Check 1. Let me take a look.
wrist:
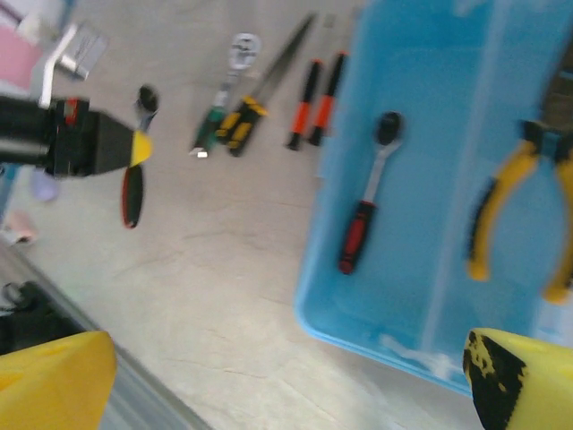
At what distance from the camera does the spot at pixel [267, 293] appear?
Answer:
approximately 0.363 m
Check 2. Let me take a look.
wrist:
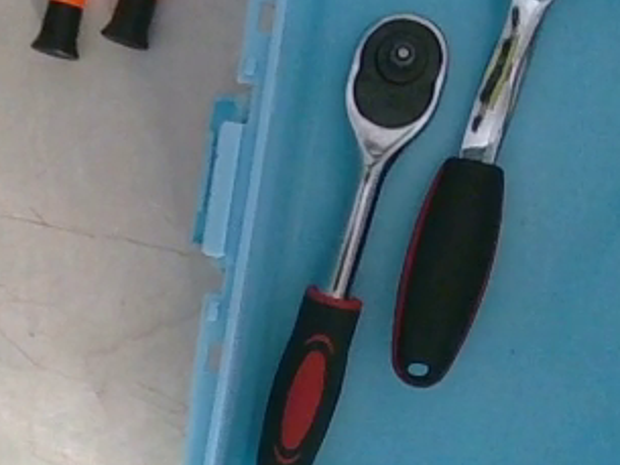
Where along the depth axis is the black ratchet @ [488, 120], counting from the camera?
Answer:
approximately 0.239 m
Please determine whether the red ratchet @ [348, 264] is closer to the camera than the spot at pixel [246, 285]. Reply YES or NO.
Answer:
NO
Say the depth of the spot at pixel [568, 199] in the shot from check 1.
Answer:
approximately 0.191 m
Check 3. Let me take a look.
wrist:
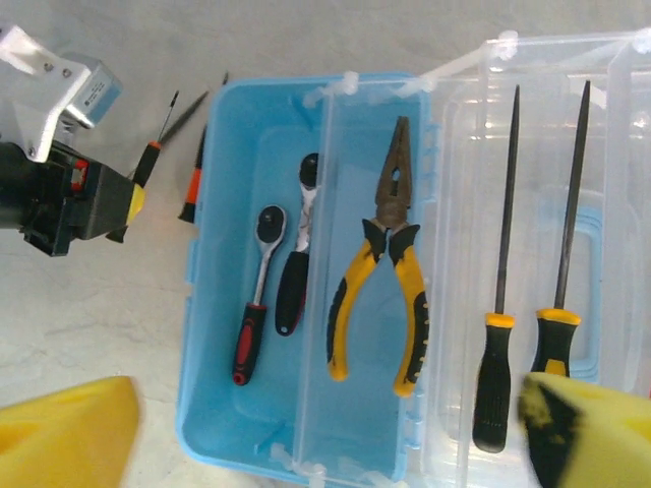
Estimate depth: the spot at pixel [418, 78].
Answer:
approximately 0.233 m
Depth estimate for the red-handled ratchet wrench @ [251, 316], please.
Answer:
approximately 0.323 m
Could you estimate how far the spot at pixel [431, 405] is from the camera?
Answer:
approximately 0.300 m
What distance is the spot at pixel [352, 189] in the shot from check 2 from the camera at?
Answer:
approximately 0.247 m
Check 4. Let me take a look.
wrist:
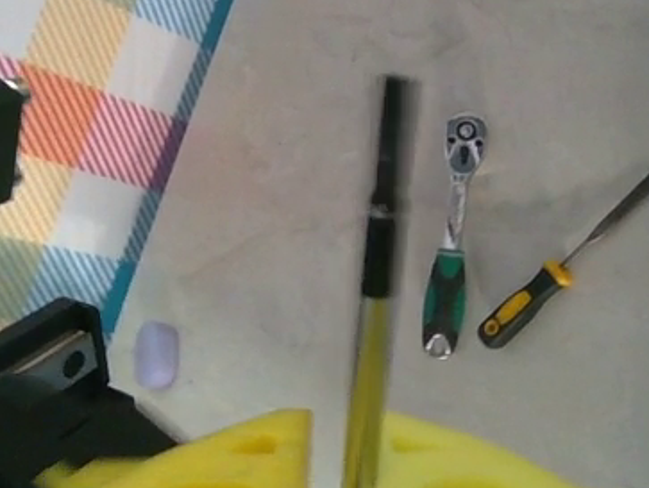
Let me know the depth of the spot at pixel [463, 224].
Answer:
approximately 0.447 m
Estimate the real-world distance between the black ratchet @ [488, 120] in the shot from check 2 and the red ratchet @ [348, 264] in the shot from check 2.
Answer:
approximately 0.057 m
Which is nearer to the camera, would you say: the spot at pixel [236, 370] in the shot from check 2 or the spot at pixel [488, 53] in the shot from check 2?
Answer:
the spot at pixel [236, 370] in the shot from check 2
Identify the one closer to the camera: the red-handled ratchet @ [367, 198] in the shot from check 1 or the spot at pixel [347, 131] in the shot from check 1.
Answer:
the spot at pixel [347, 131] in the shot from check 1
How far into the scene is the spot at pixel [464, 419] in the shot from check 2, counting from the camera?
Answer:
approximately 0.255 m
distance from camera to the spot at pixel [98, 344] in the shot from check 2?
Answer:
approximately 0.266 m
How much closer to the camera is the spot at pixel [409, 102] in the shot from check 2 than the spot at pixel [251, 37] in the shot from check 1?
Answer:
0.178 m
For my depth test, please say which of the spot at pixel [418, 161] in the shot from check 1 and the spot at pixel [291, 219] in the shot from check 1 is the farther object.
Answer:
the spot at pixel [291, 219] in the shot from check 1
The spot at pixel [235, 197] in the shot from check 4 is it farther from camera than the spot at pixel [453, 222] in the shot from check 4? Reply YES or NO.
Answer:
YES
